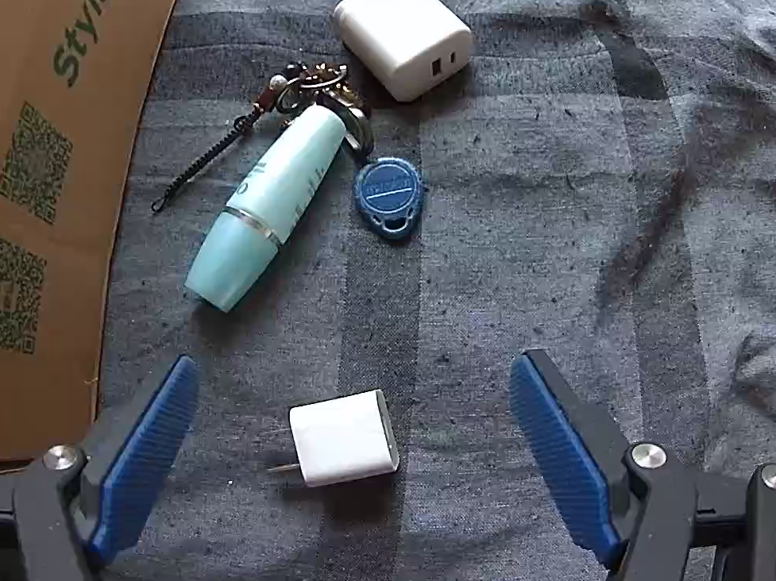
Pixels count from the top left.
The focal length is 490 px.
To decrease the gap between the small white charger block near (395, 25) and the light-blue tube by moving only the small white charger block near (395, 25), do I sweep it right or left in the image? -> left
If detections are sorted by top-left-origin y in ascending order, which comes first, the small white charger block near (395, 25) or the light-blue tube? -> the small white charger block
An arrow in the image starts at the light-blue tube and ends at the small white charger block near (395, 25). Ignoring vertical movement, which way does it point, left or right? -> right
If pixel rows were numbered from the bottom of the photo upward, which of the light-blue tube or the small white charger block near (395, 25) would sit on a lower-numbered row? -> the light-blue tube
